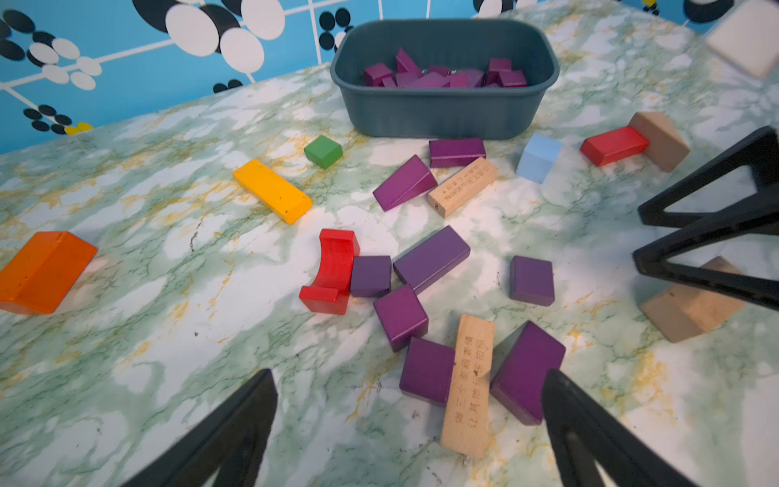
In terms of the image's left and right, which way does the purple cube seen at <426, 379> go to reach the red block seen at <618, 144>?
[A] left [B] right
B
left or right: which way should the light-blue block seen at <539, 156> move to be centred horizontally in the shot?
[A] right [B] left
B
Is the purple bar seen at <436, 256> sitting left or right of the red block seen at <618, 144> in the photo?
[A] right [B] left
B
Suppose the light-blue block seen at <539, 156> doesn't move. Would the purple cube seen at <426, 379> have to travel farther from the camera or closer to the camera to reach it?
[A] closer [B] farther
B
Does the purple bar stay within the width that fits between gripper fingers opened to 1.6 cm?
[A] No [B] Yes
A
